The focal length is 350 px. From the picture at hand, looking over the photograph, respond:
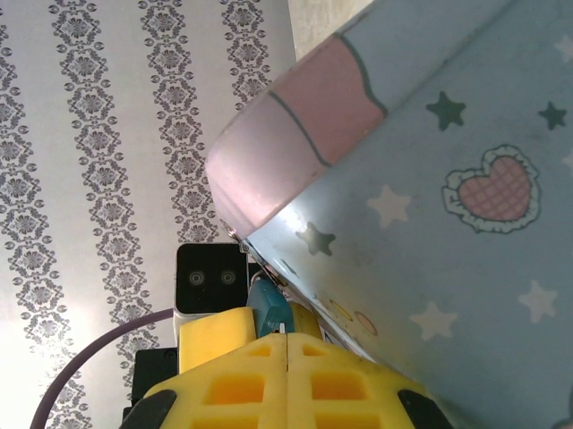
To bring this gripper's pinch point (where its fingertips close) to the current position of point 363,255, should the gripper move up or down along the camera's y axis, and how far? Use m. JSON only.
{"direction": "up", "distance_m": 0.028}

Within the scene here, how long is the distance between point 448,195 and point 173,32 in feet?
2.099

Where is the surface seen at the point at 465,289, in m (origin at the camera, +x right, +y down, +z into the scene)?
(0.034, 0.014, 0.067)

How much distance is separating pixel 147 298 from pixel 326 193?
2.013 ft

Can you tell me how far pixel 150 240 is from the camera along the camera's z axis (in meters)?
0.604

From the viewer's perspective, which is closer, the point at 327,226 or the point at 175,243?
the point at 327,226

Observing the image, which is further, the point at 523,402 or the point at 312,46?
the point at 312,46

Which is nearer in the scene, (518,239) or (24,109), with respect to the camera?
(518,239)

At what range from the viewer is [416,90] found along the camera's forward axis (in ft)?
0.212

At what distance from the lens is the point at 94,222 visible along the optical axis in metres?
0.585

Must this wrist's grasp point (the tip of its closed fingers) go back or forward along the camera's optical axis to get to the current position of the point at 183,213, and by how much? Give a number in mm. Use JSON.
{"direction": "forward", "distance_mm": 516}

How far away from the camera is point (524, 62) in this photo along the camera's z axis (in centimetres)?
6.6

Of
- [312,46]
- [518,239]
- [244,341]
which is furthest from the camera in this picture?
[312,46]

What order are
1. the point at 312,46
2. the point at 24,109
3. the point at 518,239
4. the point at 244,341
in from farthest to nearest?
the point at 24,109, the point at 312,46, the point at 244,341, the point at 518,239

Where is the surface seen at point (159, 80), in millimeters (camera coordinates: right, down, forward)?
(-212, -230, 586)

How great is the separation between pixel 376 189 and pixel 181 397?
5.2 centimetres

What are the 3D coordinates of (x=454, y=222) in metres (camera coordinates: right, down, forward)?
(0.032, 0.001, 0.066)

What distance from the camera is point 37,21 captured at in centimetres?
54.6

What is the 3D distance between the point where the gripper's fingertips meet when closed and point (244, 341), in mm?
21

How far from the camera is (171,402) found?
0.061m

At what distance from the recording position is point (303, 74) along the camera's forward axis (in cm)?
6.6

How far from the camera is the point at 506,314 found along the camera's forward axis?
66 millimetres

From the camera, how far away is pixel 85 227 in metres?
0.583

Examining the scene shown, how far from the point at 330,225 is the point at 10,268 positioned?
0.681 meters

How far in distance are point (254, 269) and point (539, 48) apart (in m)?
0.178

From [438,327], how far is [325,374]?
2.4 centimetres

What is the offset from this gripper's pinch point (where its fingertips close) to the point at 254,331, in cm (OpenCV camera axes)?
(-1.1, 0.1, 1.8)
